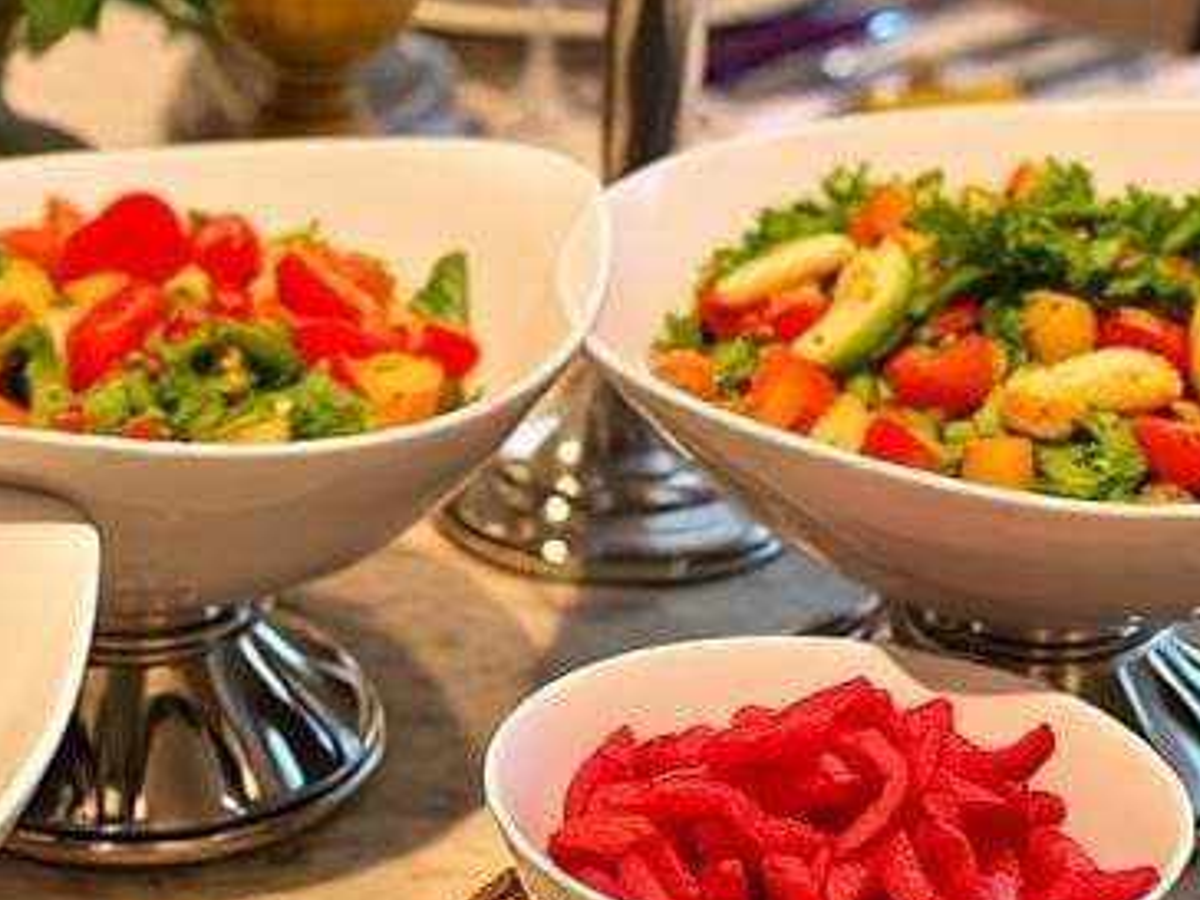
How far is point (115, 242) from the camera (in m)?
1.241
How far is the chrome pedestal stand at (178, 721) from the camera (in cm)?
119.0
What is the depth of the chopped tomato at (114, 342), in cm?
118.4
